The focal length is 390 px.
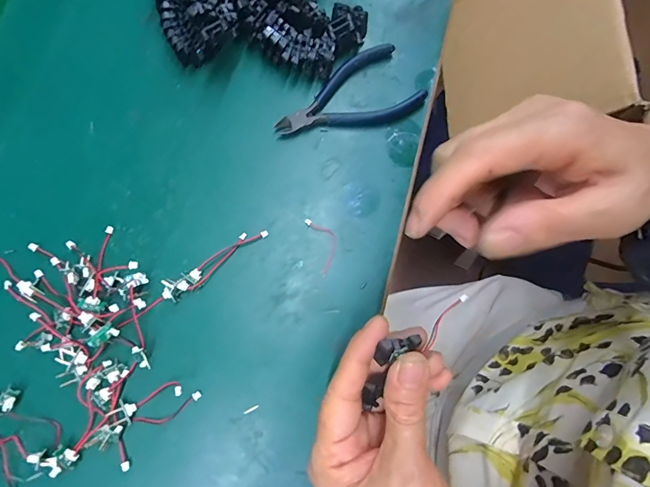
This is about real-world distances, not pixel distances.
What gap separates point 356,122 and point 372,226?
84 mm

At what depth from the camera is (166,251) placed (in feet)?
0.90

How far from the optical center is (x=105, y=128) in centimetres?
29.7

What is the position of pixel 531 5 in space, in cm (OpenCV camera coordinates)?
(24.8, -28.7, 47.5)

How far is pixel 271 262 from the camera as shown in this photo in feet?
0.91

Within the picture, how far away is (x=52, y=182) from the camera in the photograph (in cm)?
28.6

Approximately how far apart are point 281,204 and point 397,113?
0.387ft

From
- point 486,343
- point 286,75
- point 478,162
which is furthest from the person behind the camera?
point 486,343

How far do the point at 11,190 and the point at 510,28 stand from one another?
575 millimetres

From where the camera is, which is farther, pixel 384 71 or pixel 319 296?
pixel 384 71

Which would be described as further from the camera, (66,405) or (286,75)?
(286,75)

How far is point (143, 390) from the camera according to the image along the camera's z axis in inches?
9.89

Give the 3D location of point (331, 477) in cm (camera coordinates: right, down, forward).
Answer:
(0.3, 12.0, 20.2)

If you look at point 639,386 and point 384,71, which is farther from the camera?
point 384,71

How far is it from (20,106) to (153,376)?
0.23 metres

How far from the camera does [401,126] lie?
0.31 m

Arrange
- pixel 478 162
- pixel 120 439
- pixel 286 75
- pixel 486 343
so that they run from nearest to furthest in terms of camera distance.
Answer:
1. pixel 478 162
2. pixel 120 439
3. pixel 286 75
4. pixel 486 343

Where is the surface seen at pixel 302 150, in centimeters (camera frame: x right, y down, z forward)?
(-1.8, -7.1, 30.2)

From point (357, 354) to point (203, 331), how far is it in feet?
0.37

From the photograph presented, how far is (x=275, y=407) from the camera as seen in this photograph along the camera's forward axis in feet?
0.84

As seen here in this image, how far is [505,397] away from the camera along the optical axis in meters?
0.32

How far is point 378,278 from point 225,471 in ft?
0.52

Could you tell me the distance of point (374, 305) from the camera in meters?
0.28
